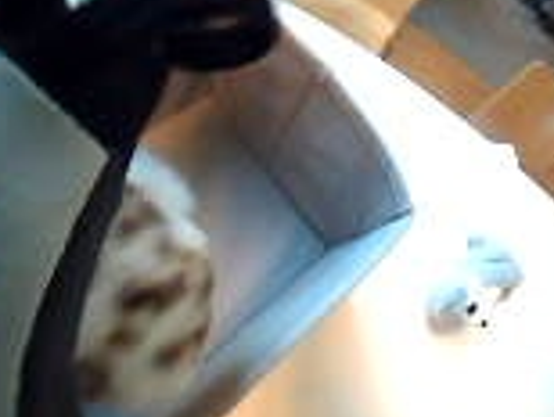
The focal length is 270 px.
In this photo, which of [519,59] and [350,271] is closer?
[350,271]

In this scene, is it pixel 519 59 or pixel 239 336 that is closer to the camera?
pixel 239 336

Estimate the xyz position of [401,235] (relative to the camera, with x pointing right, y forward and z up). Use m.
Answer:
(0.069, 0.141, -0.014)

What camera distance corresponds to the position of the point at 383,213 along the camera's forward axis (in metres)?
0.183

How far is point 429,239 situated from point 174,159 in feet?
1.075

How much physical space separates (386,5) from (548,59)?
133.86 inches

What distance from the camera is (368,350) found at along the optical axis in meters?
0.268

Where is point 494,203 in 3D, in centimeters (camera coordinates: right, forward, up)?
(36.3, 36.4, 1.9)

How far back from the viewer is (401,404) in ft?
0.814

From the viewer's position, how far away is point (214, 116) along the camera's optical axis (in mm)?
325

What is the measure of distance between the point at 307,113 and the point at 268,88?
0.049m

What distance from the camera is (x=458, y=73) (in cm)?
159.2

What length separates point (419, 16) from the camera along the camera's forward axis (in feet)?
5.731

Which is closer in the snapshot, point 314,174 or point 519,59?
point 314,174

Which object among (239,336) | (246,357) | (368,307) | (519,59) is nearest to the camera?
(246,357)

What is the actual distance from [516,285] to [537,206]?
11.44 inches

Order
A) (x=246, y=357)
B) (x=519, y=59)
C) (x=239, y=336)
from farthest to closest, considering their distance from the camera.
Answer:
(x=519, y=59) > (x=239, y=336) > (x=246, y=357)

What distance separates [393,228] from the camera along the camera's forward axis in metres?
0.153

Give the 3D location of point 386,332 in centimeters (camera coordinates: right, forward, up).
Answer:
(12.2, 27.6, -14.5)

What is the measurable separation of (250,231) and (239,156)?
0.088 meters

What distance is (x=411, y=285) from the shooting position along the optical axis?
0.299 m

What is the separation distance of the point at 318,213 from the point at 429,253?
6.88 inches

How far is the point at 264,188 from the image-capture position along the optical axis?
305mm
